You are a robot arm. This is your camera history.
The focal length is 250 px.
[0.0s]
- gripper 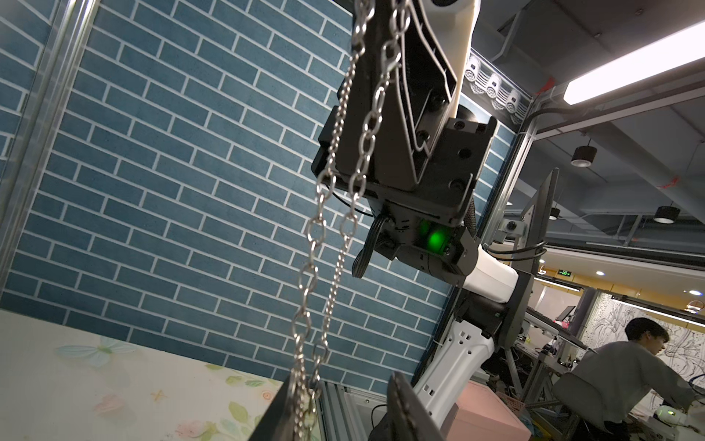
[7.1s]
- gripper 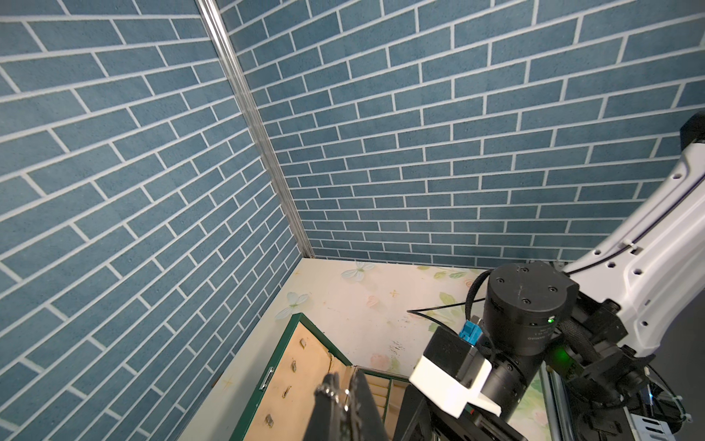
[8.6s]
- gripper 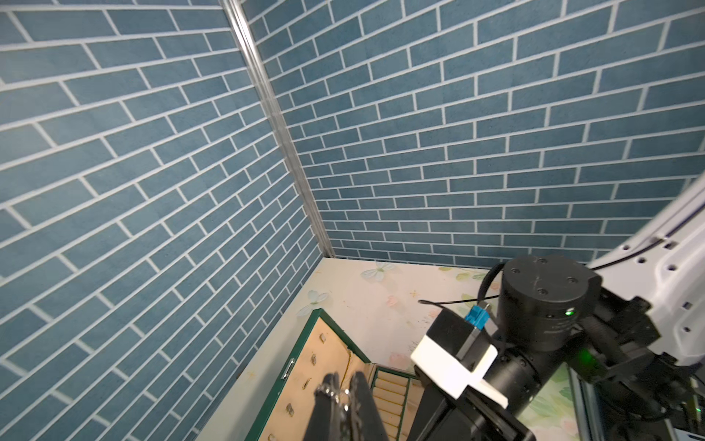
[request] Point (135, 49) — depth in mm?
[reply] 466 mm.
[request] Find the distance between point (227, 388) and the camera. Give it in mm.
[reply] 663 mm.
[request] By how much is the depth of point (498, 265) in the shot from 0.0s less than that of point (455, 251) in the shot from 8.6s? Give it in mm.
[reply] 411 mm.
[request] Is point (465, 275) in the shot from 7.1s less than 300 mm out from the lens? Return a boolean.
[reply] False
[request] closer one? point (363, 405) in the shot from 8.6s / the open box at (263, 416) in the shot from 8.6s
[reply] Point (363, 405) in the shot from 8.6s.
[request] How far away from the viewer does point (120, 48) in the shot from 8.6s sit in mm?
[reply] 447 mm.
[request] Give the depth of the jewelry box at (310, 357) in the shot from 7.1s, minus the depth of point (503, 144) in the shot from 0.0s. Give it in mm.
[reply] -279 mm.
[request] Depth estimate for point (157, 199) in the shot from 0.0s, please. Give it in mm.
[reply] 535 mm.
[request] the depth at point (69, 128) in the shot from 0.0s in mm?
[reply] 484 mm.
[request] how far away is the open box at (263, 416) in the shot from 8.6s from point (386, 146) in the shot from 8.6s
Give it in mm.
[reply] 609 mm.
